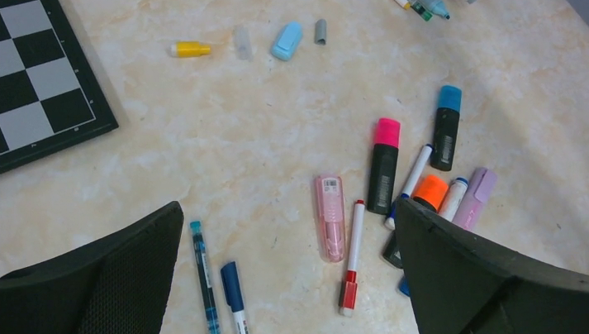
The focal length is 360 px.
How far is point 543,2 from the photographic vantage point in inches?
21.38

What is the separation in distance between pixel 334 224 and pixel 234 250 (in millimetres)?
98

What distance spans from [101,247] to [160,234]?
2.7 centimetres

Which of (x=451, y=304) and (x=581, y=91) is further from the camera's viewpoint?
(x=581, y=91)

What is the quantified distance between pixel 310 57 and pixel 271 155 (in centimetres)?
13.4

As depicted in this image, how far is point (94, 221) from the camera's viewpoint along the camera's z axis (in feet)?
1.028

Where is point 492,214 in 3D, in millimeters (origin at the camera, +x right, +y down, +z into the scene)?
(224, 54, 404)

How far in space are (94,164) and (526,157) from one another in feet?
1.592

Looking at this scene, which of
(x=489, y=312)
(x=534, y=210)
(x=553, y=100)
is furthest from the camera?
(x=553, y=100)

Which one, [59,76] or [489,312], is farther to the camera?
[59,76]

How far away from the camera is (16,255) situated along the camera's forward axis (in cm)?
29.2

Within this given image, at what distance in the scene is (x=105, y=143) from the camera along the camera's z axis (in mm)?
336

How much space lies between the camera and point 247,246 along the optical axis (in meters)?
0.335

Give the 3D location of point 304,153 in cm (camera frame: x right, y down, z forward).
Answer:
(1.0, -1.4, 37.7)

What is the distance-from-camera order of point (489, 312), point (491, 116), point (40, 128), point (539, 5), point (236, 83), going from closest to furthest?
1. point (489, 312)
2. point (40, 128)
3. point (236, 83)
4. point (491, 116)
5. point (539, 5)

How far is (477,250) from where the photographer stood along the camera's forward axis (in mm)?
92

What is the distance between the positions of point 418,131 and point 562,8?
0.364 metres

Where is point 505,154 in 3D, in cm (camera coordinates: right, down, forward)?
(25.7, -1.6, 43.4)

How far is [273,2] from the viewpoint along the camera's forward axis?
43.2cm

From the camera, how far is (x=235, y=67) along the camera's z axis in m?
0.392

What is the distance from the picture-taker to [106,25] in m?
0.374

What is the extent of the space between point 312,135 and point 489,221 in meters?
0.220

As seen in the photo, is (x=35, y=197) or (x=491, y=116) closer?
(x=35, y=197)
